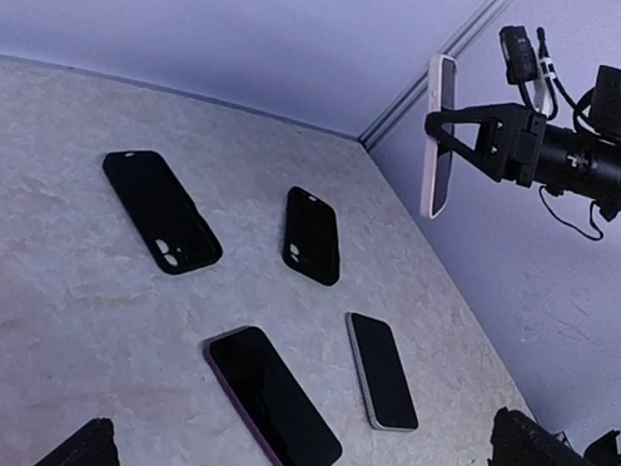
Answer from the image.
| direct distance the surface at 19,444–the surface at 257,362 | 21 cm |
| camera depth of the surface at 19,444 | 22 cm |
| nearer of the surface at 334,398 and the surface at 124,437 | the surface at 124,437 |
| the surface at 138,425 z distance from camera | 28 cm |
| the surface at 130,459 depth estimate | 26 cm |
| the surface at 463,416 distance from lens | 53 cm |
